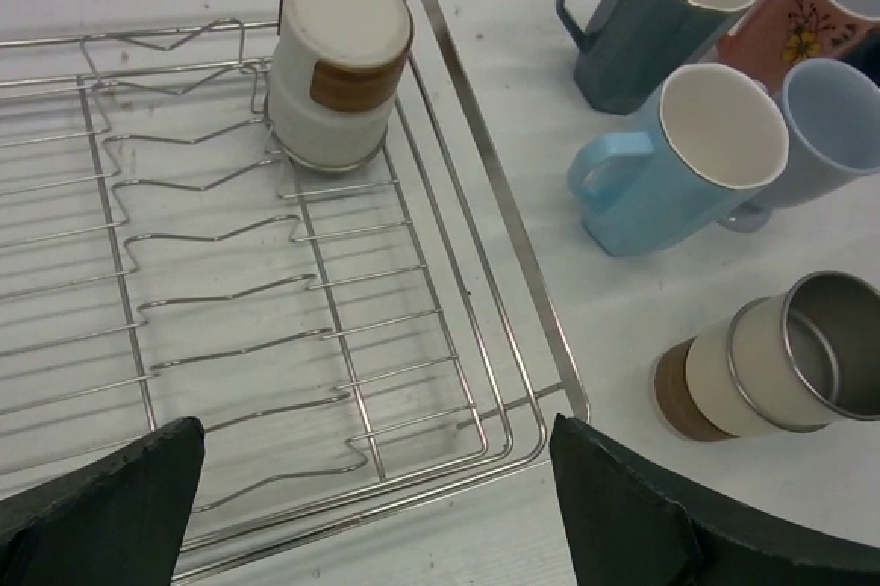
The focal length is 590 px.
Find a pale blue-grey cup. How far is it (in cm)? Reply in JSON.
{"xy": [827, 99], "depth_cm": 39.4}
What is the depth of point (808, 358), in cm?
33.2
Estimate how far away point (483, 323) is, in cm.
38.2
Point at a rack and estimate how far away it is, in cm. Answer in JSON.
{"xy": [127, 265], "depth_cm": 34.8}
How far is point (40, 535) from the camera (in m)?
0.08
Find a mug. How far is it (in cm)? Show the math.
Position in the image: (706, 143)
Endpoints: (638, 112), (720, 217)
Span in pixels = sqrt((720 - 638)**2 + (217 - 112)**2) = 133 px
Actual span ~ 7.7 cm
Depth = focal length * actual span / span in pixels = 590 * 7.7 / 133 = 34.2 cm
